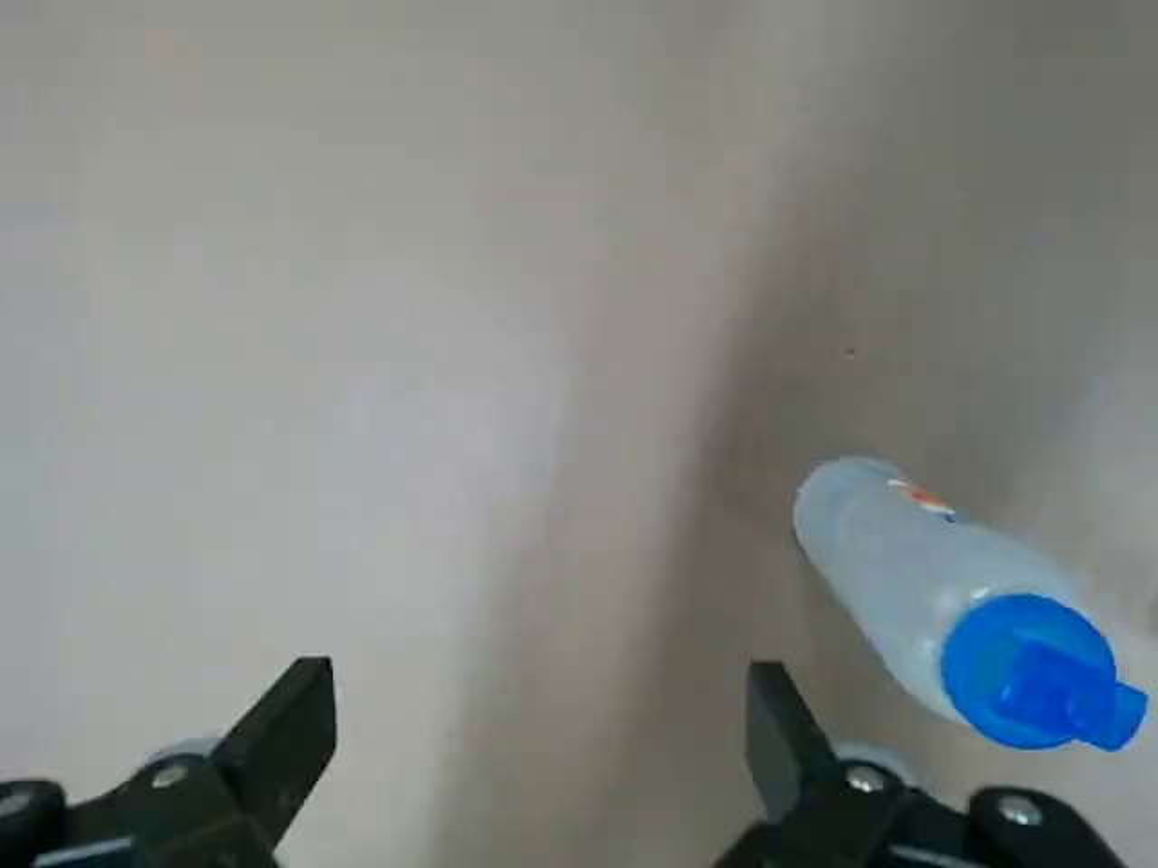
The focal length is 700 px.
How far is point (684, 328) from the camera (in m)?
0.499
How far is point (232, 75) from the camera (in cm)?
49.0
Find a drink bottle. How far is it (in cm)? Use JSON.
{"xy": [916, 588], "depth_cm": 32.6}
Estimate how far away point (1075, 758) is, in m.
0.535
